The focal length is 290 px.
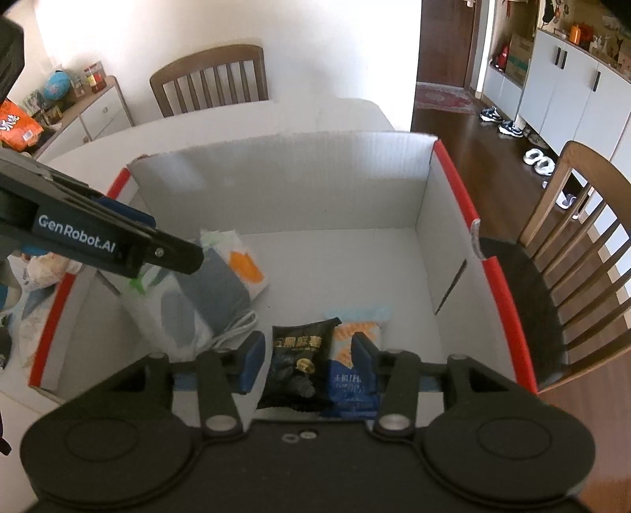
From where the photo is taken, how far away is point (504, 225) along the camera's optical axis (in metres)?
1.273

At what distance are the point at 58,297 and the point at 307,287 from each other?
0.205 metres

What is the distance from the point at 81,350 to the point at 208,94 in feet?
3.824

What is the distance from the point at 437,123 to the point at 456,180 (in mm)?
2152

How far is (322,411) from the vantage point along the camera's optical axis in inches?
7.00

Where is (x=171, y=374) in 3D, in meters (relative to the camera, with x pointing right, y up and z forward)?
(-0.043, -0.033, 0.081)

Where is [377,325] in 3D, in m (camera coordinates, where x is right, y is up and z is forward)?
(0.053, -0.043, 0.220)

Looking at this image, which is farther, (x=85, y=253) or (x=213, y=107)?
(x=213, y=107)

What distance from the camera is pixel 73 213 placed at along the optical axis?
7.9 cm

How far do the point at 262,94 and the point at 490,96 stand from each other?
90.44 inches

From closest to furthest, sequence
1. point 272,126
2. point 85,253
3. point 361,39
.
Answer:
1. point 85,253
2. point 272,126
3. point 361,39

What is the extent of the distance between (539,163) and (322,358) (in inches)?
85.34

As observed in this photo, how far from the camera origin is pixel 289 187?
25.4 centimetres

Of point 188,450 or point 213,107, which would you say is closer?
point 188,450

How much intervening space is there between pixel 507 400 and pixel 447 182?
0.555ft

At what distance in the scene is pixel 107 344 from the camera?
195 mm

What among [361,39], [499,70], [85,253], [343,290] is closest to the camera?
[85,253]

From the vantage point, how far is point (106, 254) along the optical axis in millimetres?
96

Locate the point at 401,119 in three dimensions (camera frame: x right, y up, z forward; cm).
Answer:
(41.7, 66.8, 114.8)

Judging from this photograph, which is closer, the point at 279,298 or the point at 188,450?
the point at 188,450

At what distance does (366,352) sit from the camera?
0.110 meters

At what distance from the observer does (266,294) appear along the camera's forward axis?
25.9cm

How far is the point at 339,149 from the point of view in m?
0.222
